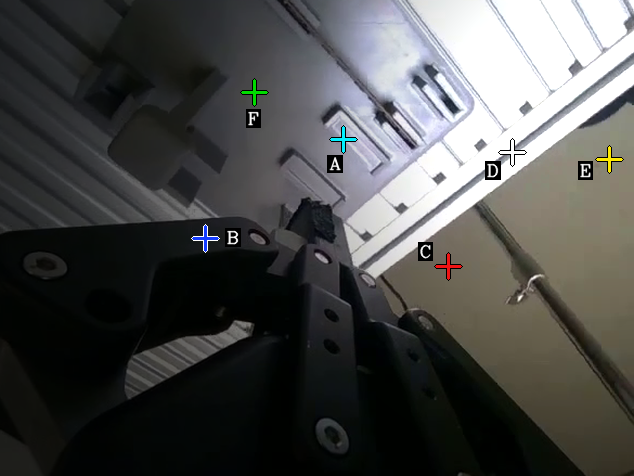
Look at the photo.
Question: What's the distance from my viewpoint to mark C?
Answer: roughly 1379 mm

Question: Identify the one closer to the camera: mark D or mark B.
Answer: mark B

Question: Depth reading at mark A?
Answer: roughly 319 mm

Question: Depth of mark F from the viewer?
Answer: roughly 308 mm

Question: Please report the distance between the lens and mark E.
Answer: roughly 1212 mm

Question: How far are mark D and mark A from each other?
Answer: roughly 139 mm

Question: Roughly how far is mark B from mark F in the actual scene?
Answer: roughly 237 mm

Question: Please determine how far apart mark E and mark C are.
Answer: roughly 531 mm

